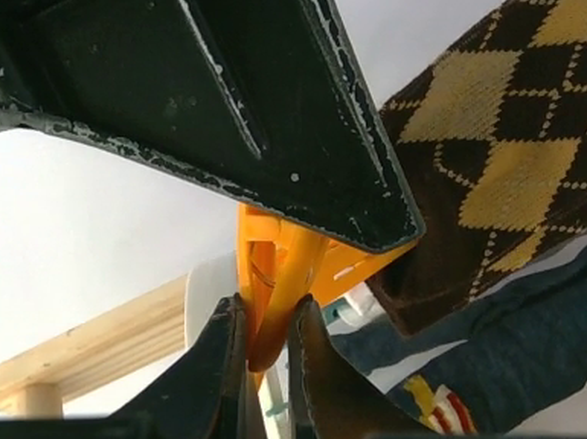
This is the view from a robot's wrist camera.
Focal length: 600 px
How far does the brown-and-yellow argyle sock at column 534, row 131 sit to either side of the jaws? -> About 9.2 cm to the right, I think.
